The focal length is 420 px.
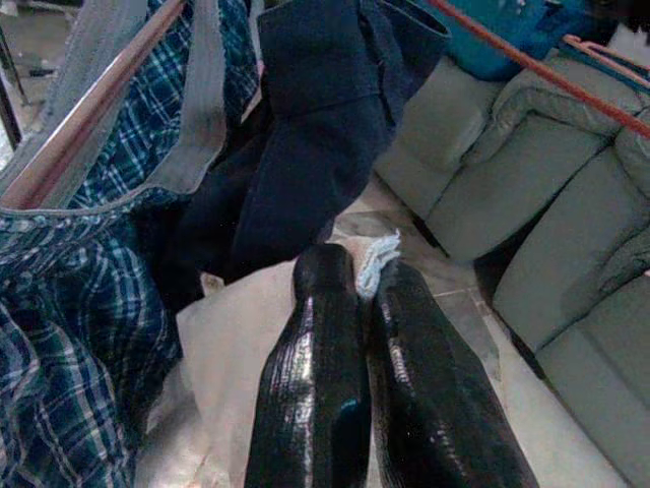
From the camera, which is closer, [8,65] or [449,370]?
[449,370]

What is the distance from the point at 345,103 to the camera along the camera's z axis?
18.0cm

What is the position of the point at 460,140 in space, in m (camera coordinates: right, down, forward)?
(0.293, -0.229, 0.922)

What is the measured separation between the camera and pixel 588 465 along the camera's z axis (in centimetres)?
87.0

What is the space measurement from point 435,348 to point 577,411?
1.017 meters

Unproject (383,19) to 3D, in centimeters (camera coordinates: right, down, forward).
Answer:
(2.4, -10.0, 18.4)

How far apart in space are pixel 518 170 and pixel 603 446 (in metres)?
0.600

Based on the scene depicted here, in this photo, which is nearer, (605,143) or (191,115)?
(191,115)

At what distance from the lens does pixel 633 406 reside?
76.8 centimetres

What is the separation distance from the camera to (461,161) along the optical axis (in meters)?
0.966

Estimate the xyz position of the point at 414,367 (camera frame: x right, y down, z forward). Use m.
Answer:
(0.013, 0.019, 0.061)

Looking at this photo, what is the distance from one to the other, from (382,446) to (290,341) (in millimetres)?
22

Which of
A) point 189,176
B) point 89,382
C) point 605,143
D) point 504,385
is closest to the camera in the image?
point 89,382

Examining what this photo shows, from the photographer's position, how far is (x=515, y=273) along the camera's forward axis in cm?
94.4

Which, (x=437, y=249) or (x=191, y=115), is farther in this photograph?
(x=437, y=249)

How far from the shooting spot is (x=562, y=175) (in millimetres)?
814

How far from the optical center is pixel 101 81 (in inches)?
6.88

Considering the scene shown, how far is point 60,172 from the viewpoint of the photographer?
0.493 ft

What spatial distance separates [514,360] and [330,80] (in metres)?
0.993

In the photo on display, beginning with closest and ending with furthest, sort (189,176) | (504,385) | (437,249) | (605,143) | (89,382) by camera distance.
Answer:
(89,382)
(189,176)
(605,143)
(504,385)
(437,249)

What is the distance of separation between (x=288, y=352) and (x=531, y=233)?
3.090 feet

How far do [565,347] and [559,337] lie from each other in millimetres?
23

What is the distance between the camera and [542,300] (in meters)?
0.892
